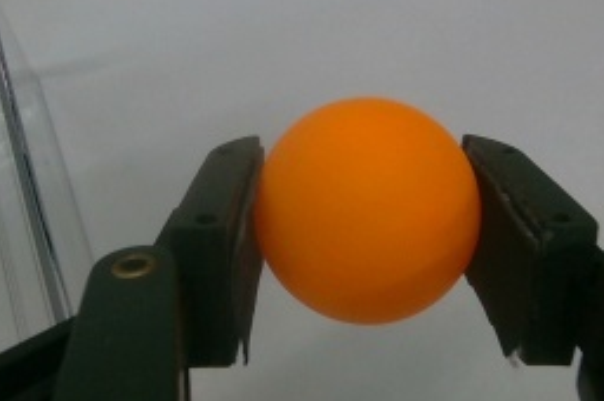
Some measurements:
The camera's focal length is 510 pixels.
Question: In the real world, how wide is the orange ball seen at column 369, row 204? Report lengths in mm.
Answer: Somewhere near 34mm.

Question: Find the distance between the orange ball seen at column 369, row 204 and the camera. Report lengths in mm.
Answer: Depth: 71mm.

